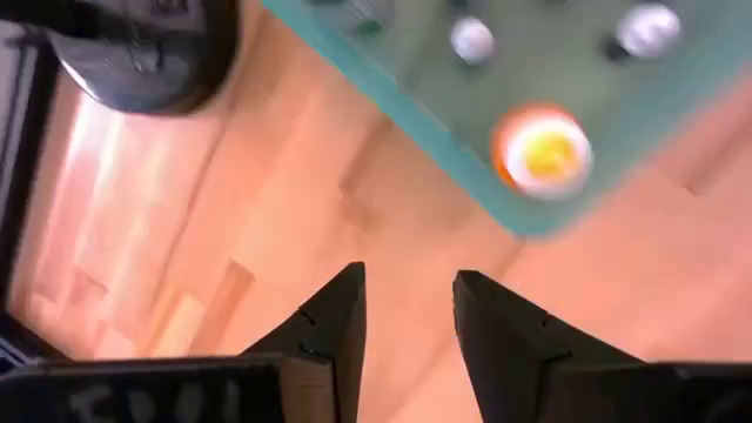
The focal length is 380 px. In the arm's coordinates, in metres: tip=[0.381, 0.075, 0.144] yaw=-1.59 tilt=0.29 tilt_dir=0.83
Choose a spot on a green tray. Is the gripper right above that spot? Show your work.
Green tray: pixel (444, 100)
Where the gripper would land: (443, 211)
Offset right in the picture ≈ 0.000 m
Offset up in the picture ≈ 0.068 m
Picture right, in the arm's axes = (cos(yaw), sin(yaw)) = (cos(-1.59), sin(-1.59)) = (-0.019, -1.000)
Picture up, in the arm's axes = (-sin(yaw), cos(yaw)) = (1.000, -0.019)
Move = offset right × picture right + offset up × picture up = 0.000 × (-0.019, -1.000) + 0.068 × (1.000, -0.019) = (0.068, -0.001) m
Target = tip + move = (0.381, 0.075) + (0.068, -0.001) = (0.449, 0.074) m
Length of the move = √(0.068² + (-0.001)²) = 0.068 m
Lined up (within 0.02 m)? 0.068 ≥ 0.02, so no
